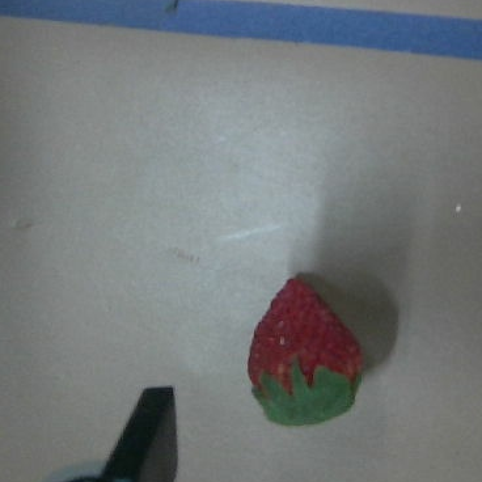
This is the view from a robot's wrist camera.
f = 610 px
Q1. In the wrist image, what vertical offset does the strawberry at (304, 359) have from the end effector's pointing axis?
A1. up 15 mm

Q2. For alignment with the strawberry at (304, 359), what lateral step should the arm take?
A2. left 7 mm

